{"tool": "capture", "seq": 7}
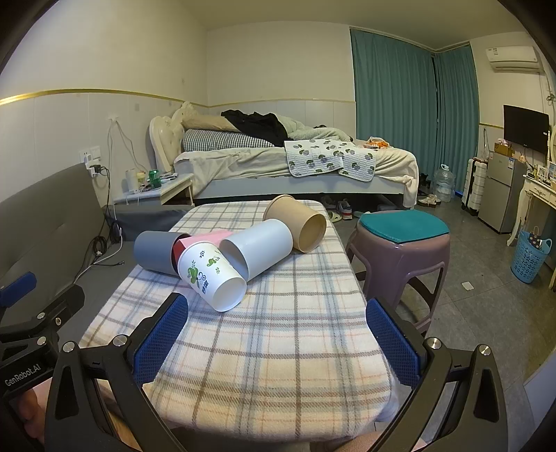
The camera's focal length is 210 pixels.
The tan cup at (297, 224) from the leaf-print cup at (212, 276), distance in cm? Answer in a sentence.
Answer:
I get 16.2 cm.
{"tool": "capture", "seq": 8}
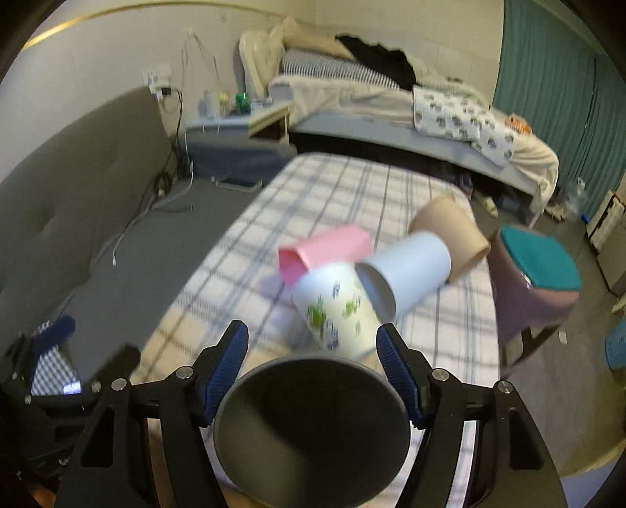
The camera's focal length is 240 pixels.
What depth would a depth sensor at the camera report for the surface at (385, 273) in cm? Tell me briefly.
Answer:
Roughly 20.5 cm.
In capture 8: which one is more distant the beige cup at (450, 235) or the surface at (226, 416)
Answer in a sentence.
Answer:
The beige cup at (450, 235) is deeper.
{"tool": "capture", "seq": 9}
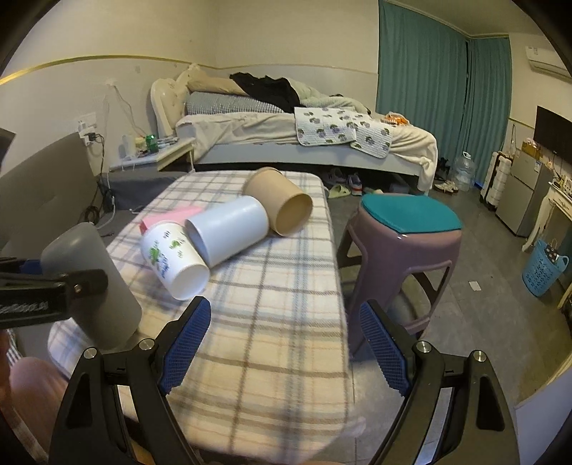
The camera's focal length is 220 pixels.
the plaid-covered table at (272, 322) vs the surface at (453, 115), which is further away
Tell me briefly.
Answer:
Probably the surface at (453, 115).
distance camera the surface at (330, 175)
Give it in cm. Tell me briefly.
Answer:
Roughly 165.1 cm.
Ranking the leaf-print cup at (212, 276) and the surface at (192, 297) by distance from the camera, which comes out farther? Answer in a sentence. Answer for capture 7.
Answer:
The surface at (192, 297) is more distant.
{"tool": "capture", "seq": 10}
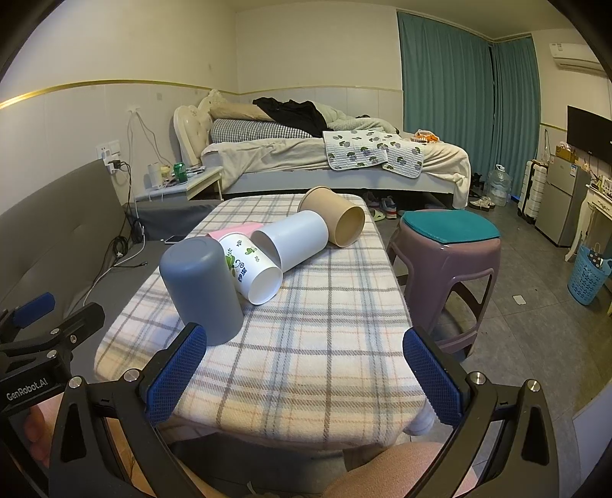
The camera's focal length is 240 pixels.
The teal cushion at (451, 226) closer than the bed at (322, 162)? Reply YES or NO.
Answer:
YES
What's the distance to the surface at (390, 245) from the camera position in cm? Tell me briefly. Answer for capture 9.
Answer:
Looks like 45.1 cm.
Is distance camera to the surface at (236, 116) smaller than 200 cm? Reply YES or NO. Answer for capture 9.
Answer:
YES
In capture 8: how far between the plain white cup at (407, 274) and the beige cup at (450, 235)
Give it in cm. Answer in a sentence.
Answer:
The distance is about 8.8 cm.
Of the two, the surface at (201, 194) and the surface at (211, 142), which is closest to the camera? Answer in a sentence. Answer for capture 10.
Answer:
It looks like the surface at (201, 194) is nearer.
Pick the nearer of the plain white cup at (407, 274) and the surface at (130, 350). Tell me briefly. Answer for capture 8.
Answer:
The surface at (130, 350).
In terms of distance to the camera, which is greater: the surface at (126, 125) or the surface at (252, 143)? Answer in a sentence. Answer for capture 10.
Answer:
That would be the surface at (252, 143).
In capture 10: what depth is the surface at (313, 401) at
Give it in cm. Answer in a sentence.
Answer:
Its depth is about 17.6 cm.
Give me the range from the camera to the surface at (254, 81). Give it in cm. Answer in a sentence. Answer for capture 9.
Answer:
It's roughly 141.8 cm from the lens.
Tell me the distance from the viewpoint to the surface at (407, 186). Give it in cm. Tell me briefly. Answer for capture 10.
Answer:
Maybe 146.3 cm.
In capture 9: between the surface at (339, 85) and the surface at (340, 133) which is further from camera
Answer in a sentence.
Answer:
It would be the surface at (339, 85).
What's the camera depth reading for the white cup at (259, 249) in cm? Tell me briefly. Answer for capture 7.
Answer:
29.5 cm, roughly.
